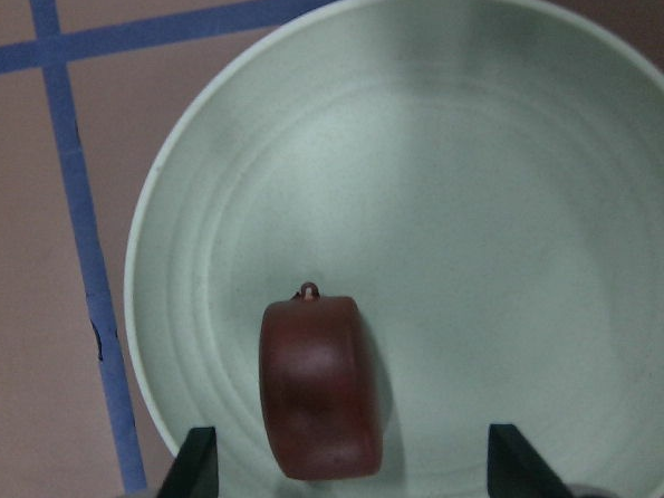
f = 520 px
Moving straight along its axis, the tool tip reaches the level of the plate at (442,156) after 3.0 cm.
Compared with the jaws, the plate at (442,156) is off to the right.
